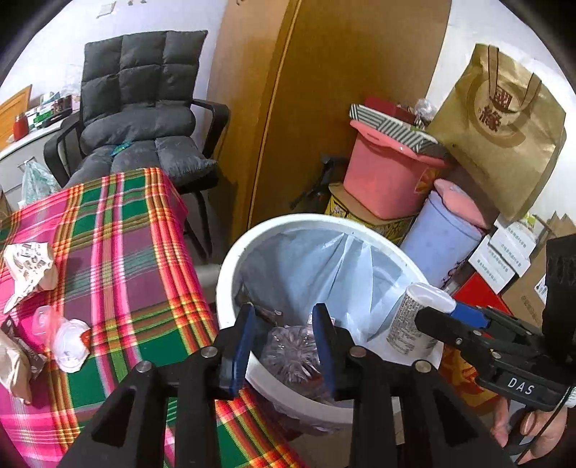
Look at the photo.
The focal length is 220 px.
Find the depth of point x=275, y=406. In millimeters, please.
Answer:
128 mm
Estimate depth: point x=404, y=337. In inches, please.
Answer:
5.6 in
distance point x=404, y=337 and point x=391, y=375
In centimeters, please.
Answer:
9.2 cm
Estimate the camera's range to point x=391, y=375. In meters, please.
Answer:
0.067 m
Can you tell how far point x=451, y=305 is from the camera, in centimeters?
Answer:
14.0 cm
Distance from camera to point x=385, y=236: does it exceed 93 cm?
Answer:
Nope
